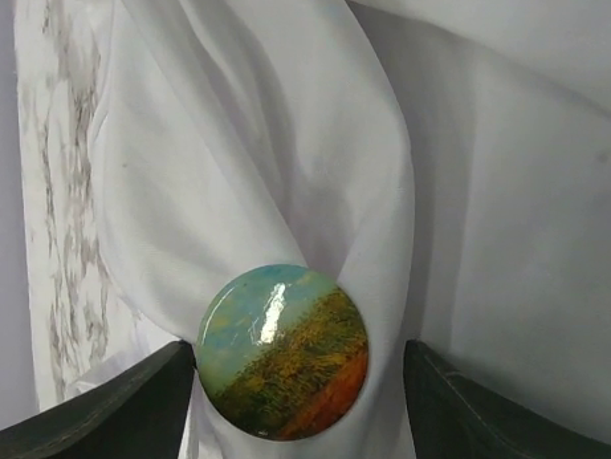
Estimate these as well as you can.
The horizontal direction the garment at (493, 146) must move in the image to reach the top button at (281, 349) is left.
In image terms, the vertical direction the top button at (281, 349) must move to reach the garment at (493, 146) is up.
